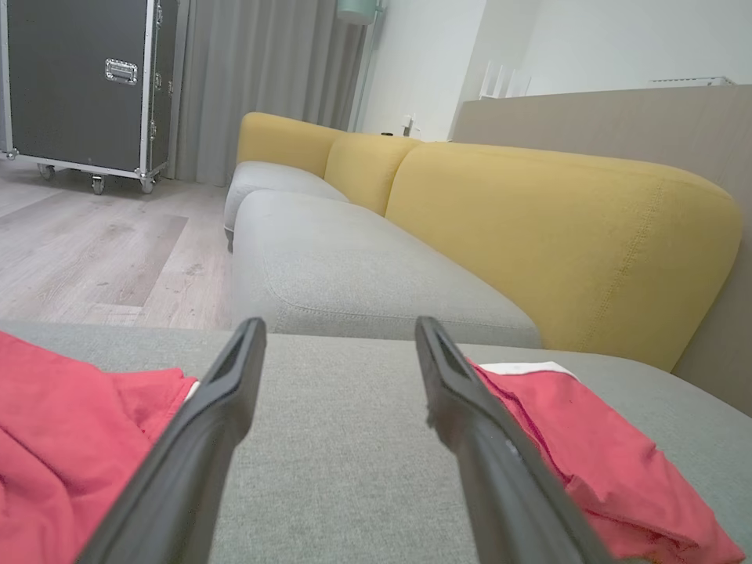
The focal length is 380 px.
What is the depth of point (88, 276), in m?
1.256
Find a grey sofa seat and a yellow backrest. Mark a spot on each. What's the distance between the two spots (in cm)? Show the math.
Grey sofa seat: pixel (339, 276), depth ~ 67.4 cm
Yellow backrest: pixel (600, 237), depth ~ 70.3 cm
Difference across the image ~ 49.3 cm
Depth difference = 70.3 - 67.4 = 2.9 cm
Distance = sqrt(difference across the image**2 + depth difference**2) = sqrt(49.3**2 + 2.9**2) = 49.4 cm
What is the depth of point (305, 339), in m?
0.431
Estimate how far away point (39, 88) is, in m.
1.956
